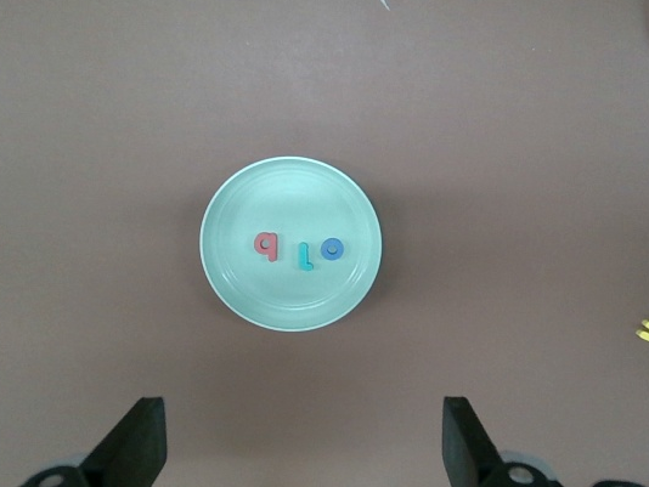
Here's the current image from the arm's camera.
[request] Locate the green plate and estimate the distance from the camera (meters).
[reply] (292,299), 0.54 metres
[request] From this vantage point, how far off is the surface at (312,379) in meters? A rough figure will do.
[reply] Seen from the camera, the surface at (312,379) lies at a depth of 0.58 metres.
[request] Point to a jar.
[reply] I can't tell, because I don't see any jar.
